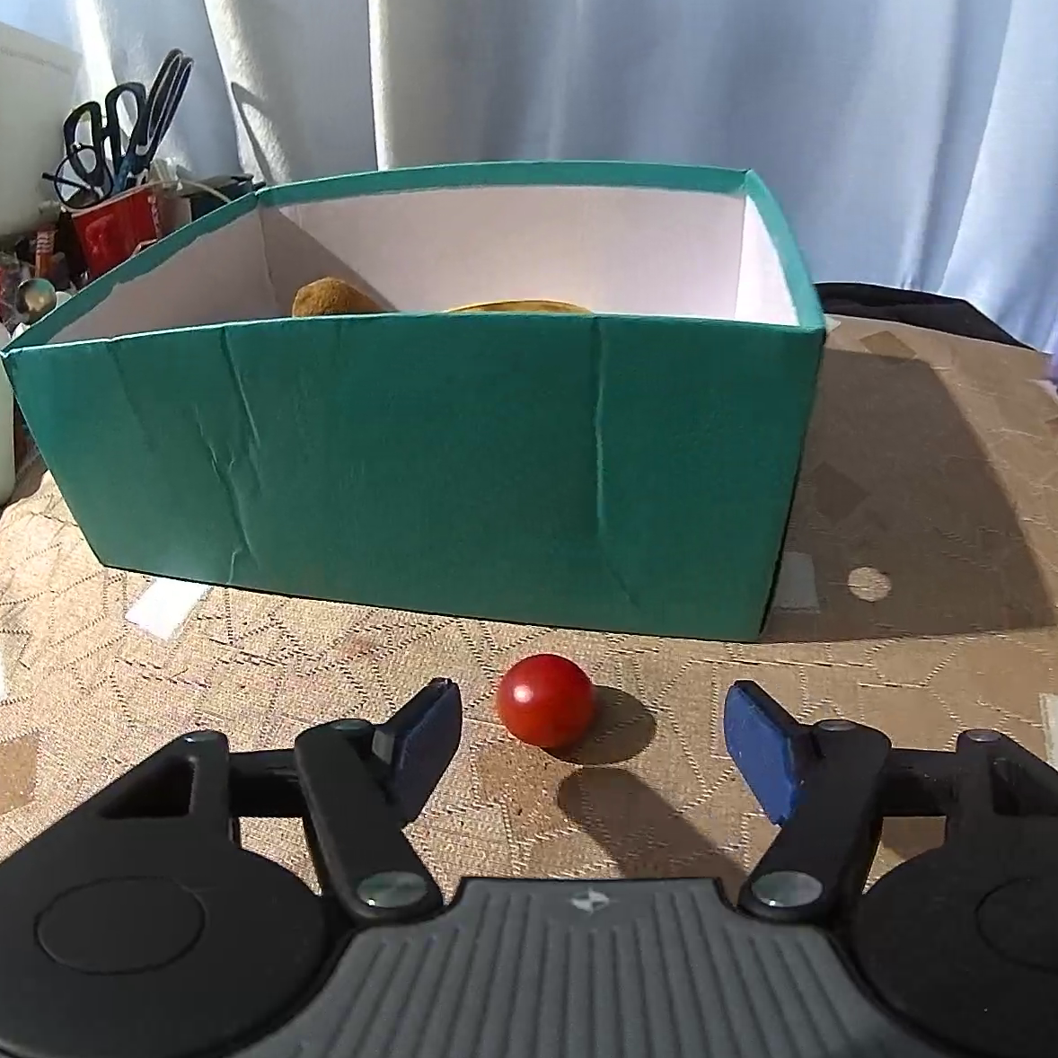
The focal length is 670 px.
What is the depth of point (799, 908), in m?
0.053
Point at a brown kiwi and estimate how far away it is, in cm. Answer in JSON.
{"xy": [331, 296], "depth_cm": 29.8}
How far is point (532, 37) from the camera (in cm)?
40.0
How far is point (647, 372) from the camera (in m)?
0.156
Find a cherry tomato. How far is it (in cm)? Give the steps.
Pixel: (545, 700)
Edge pixels: (498, 683), (595, 719)
Span in pixels = sqrt((595 - 498)^2 + (719 - 683)^2) = 103 px
Physical span ≈ 2.9 cm
Distance = focal length * physical span / span in pixels = 670 * 2.9 / 103 = 18.9 cm
